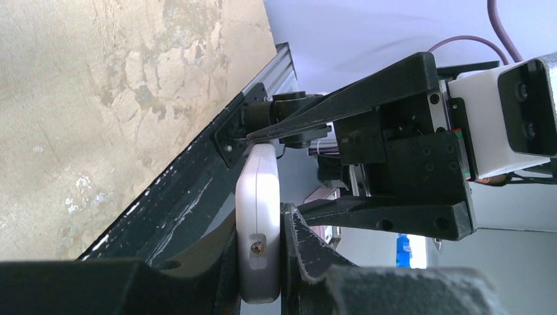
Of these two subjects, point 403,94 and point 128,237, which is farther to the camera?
point 128,237

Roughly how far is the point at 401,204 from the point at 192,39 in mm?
365

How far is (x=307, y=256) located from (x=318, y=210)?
0.11 m

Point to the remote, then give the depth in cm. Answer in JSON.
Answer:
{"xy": [258, 216], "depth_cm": 10.0}

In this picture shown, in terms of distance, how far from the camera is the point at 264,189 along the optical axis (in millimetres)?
102

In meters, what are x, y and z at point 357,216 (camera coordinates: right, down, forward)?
(0.047, 0.036, 0.177)

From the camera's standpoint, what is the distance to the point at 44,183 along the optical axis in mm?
234

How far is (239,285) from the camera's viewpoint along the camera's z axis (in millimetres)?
87

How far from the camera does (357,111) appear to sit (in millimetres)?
171

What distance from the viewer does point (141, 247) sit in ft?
1.03

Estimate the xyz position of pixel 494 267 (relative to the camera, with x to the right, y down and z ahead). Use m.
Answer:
(2.040, 1.034, 2.682)

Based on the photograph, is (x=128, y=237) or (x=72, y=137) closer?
(x=72, y=137)

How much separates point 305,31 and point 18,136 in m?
0.60

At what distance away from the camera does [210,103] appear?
0.43 metres

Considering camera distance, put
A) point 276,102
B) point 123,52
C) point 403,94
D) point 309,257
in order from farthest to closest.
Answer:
point 276,102 → point 123,52 → point 403,94 → point 309,257

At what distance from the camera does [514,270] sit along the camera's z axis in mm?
2620

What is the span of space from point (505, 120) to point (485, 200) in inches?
123.00

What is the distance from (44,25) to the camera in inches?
9.26
